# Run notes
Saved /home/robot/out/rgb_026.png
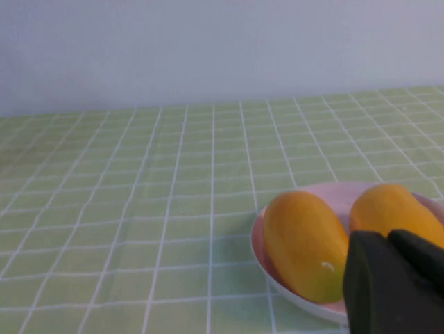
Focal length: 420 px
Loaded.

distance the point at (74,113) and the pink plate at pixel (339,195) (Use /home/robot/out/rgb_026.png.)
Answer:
55.3 cm
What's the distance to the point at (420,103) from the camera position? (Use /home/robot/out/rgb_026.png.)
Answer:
66.8 cm
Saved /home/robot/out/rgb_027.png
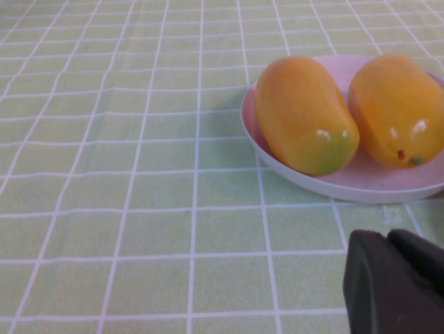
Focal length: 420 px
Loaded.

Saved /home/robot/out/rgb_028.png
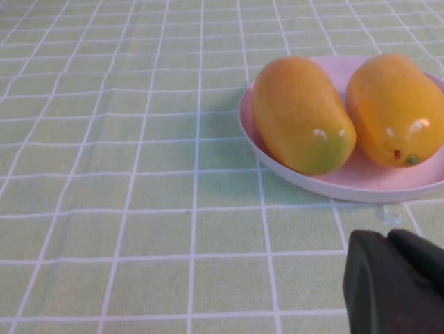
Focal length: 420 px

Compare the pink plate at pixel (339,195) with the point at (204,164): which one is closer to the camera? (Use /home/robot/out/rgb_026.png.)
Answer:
The pink plate at pixel (339,195)
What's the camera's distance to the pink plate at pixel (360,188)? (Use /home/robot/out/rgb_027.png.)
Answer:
29.6 cm
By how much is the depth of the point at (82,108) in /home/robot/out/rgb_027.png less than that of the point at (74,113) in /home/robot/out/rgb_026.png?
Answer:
40.1 cm
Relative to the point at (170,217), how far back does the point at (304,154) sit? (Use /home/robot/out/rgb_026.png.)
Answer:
10.5 cm
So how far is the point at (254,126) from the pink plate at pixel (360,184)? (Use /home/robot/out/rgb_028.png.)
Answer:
9.4 cm
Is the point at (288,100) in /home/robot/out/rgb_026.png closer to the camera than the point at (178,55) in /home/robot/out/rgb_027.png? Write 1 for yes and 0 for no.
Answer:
0
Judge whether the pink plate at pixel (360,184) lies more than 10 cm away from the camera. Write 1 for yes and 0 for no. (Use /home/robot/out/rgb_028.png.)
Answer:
1
